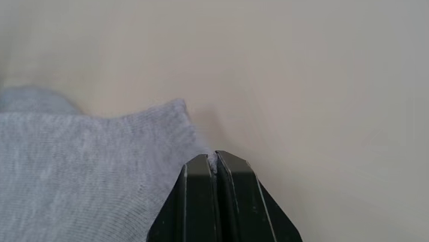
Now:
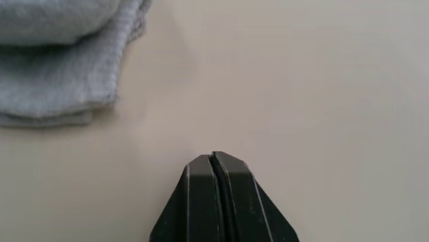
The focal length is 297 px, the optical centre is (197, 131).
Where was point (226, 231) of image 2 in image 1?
on the gripper
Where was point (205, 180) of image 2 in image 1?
on the gripper
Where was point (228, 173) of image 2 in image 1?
on the gripper
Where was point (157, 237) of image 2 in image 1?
on the gripper
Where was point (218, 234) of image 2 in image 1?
on the gripper
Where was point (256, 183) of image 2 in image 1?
on the gripper
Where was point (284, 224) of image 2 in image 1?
on the gripper
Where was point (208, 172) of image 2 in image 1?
on the gripper
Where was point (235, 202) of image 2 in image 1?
on the gripper
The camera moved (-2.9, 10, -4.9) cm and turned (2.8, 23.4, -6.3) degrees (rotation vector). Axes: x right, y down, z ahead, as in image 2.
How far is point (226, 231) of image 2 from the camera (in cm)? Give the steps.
Same point in image 1: it moves with the camera, so can't triangulate
Depth by eye ≈ 6.2 cm
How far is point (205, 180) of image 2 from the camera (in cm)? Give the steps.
Same point in image 1: it moves with the camera, so can't triangulate
Depth by eye ≈ 7.2 cm
